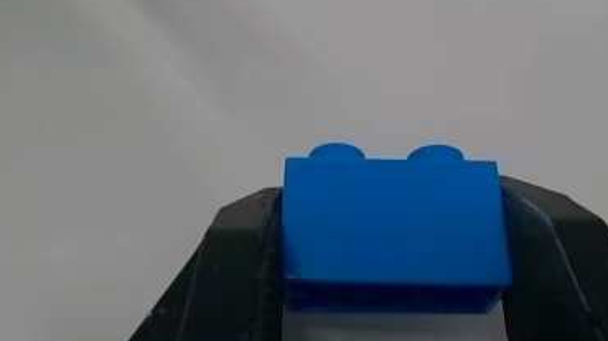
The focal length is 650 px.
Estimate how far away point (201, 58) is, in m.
0.133
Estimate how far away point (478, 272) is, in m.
0.083
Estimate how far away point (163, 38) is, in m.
0.135
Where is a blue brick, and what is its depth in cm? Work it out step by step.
Location: (394, 221)
Endpoints: (397, 158), (397, 312)
Span in pixels = 312 - 158 = 154 px
Real span ~ 2.1 cm
Distance = focal length * real span / span in pixels = 650 * 2.1 / 154 = 8.9 cm
